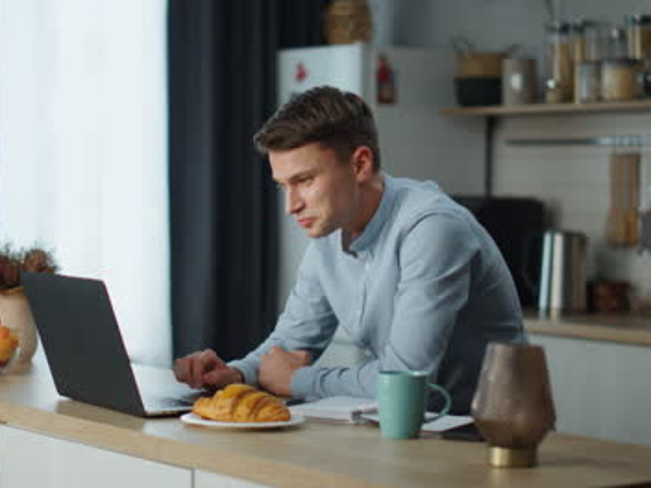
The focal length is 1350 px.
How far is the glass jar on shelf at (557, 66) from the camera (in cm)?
518.0
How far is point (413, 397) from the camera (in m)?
2.203
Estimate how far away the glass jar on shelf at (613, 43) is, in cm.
514.8
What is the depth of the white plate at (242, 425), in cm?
228.9
